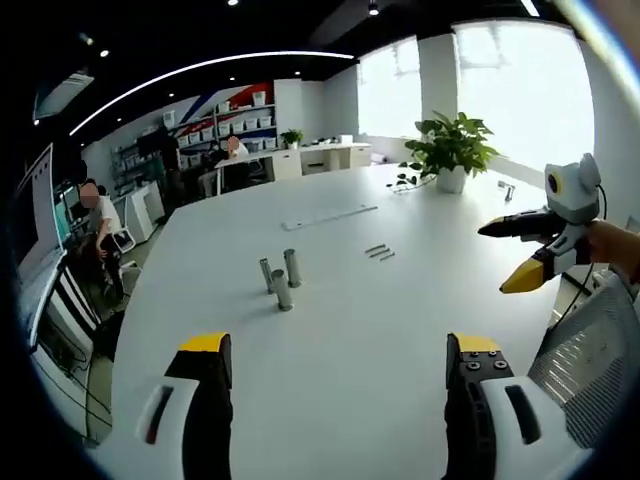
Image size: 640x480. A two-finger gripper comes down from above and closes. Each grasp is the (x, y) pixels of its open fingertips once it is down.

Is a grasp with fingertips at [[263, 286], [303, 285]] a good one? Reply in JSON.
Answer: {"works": true}

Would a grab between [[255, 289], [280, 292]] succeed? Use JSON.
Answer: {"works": false, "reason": "finger_hits_object"}

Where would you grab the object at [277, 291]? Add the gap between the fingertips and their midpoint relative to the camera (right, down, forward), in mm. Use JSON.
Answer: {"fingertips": [[268, 293], [295, 286]], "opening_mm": 42, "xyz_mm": [-76, 68, 300]}

